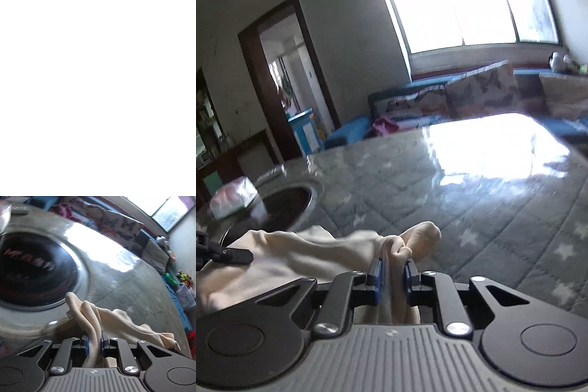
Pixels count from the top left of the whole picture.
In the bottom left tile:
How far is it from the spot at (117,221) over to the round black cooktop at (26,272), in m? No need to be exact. It comes to 1.76 metres.
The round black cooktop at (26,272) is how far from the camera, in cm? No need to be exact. Somewhere near 20 centimetres.
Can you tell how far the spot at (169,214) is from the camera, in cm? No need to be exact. Estimated at 224 centimetres.
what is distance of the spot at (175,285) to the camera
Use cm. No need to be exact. Estimated at 193 centimetres.
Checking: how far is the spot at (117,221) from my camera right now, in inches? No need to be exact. I'd say 63 inches.
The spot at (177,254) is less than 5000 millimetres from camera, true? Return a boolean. True
